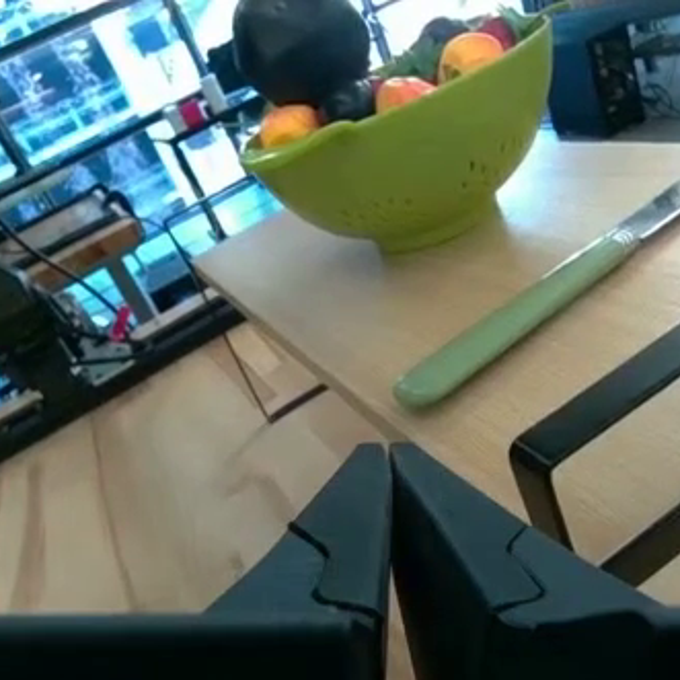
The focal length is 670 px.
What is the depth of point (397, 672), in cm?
30.2
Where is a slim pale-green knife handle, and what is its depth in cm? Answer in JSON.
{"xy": [496, 331], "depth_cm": 20.9}
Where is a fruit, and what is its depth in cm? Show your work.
Position in the image: (290, 122)
Endpoints: (259, 131), (317, 117)
Apparent size = √((317 - 259)² + (131 - 117)²) = 60 px
Real size ≈ 2.5 cm
Distance = focal length × real size / apparent size = 670 × 2.5 / 60 = 27.9 cm
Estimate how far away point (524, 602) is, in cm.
6.0
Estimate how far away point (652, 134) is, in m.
3.028
